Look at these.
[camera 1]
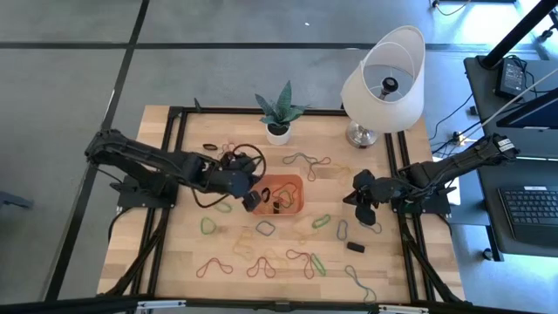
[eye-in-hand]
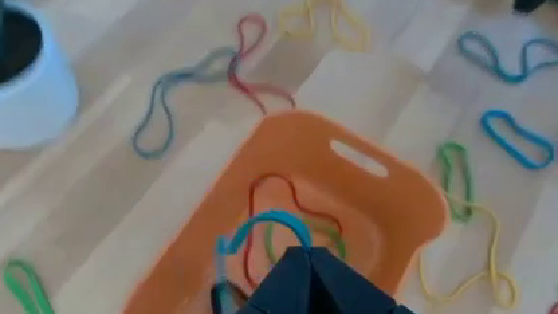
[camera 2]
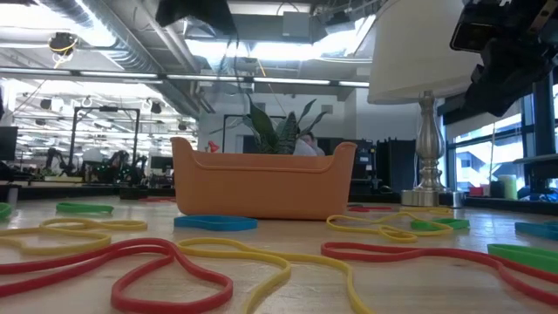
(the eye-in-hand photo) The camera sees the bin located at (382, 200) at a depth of 34cm.
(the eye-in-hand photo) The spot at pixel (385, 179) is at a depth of 32cm.
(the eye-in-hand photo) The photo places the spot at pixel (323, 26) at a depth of 46cm.
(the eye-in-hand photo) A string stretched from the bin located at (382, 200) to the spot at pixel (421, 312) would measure 9cm.
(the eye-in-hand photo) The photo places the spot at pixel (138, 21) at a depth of 43cm.
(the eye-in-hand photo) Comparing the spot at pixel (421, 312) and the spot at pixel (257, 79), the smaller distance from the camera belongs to the spot at pixel (421, 312).
